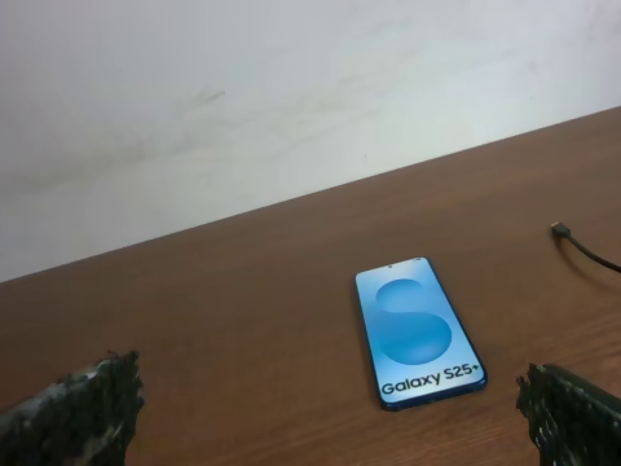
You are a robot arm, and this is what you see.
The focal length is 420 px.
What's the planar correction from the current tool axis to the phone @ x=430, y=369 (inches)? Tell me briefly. Shift 2.5in right and 5.7in down.
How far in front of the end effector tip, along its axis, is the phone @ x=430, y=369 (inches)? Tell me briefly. 6.1in along the approach axis.
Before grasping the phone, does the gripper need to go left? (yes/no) no
